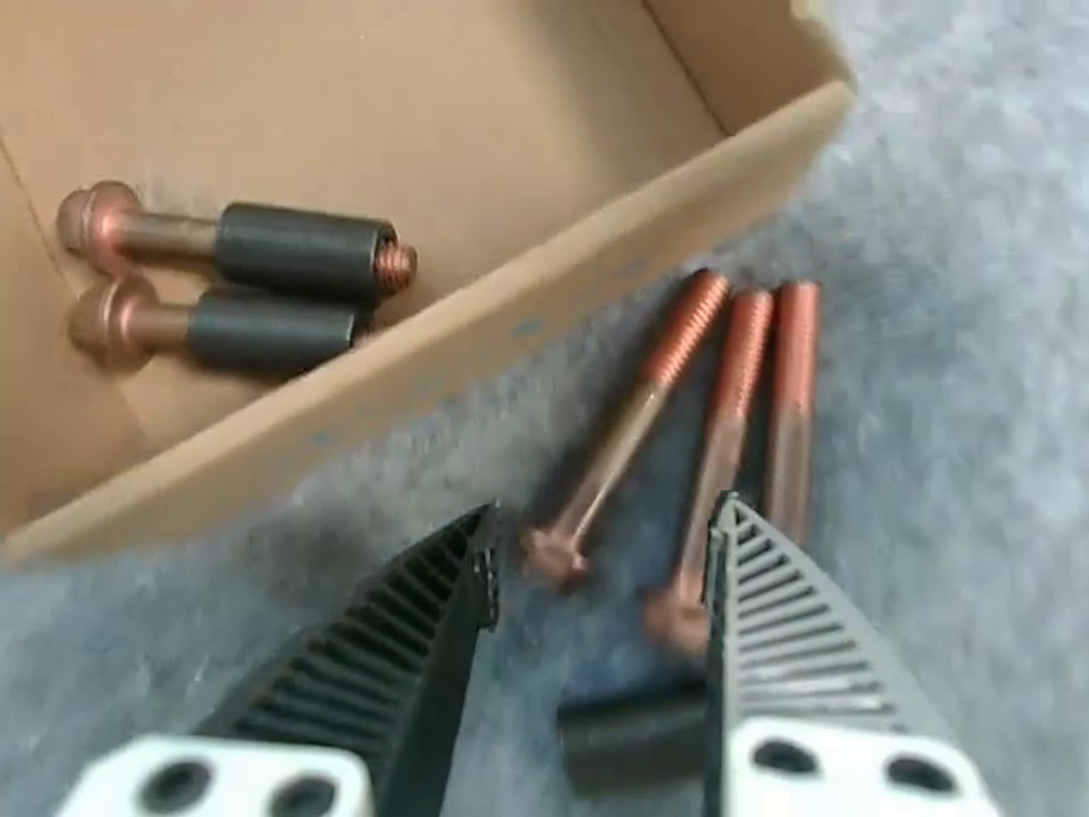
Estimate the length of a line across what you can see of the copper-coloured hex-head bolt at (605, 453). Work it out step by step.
Physical size: about 7.5 cm
Opposite edges: (544, 577), (696, 272)
Apparent size = sqrt((696 - 544)^2 + (577 - 272)^2) = 341 px
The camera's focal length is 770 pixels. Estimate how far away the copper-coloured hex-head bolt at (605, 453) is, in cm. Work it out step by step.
Distance = focal length * physical size / apparent size = 770 * 7.5 / 341 = 16.9 cm
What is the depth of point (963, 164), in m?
0.177
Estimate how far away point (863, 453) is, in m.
0.171
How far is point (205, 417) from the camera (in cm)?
17.7
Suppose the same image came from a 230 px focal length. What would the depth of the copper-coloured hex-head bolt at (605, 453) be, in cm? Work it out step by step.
Distance = focal length * physical size / apparent size = 230 * 7.5 / 341 = 5.1 cm
